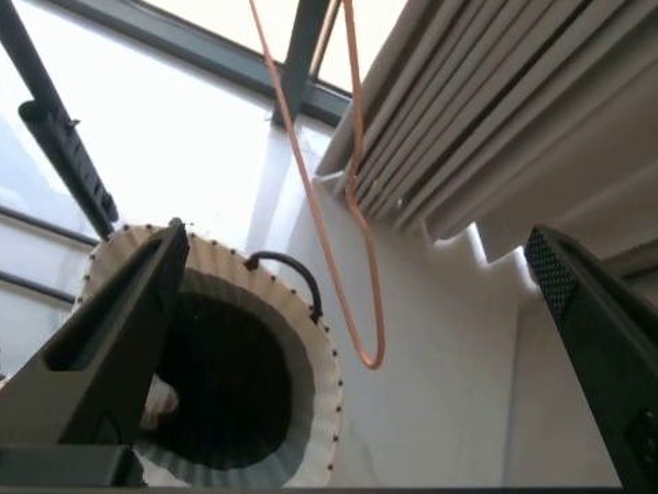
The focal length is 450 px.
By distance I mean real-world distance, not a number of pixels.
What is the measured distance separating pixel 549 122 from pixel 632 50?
0.180m

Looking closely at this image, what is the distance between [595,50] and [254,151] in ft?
2.562

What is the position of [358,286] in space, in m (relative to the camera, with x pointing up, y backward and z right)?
(-0.104, -1.186, 0.079)

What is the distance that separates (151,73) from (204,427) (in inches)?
35.10

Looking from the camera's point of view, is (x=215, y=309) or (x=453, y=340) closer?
(x=215, y=309)

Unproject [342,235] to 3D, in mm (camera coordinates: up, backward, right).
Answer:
(32, -1211, 36)

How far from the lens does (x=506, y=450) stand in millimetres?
1242

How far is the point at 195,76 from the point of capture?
1.170 meters

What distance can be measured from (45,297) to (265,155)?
1.978 feet

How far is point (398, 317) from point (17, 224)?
3.072 feet

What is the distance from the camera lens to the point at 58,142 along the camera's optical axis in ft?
1.324

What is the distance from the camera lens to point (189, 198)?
108.5cm

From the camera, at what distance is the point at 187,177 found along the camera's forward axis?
3.611ft

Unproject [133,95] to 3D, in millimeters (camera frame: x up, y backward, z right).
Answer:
(390, -1124, -501)

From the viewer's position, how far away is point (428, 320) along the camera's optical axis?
48.58 inches

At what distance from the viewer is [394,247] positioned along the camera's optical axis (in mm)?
1252

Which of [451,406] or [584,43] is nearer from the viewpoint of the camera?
[584,43]

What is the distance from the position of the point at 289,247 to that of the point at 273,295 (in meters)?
0.378

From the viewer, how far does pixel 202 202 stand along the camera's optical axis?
109.2cm

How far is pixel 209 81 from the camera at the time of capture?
1175 mm

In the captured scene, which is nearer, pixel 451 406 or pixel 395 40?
pixel 395 40
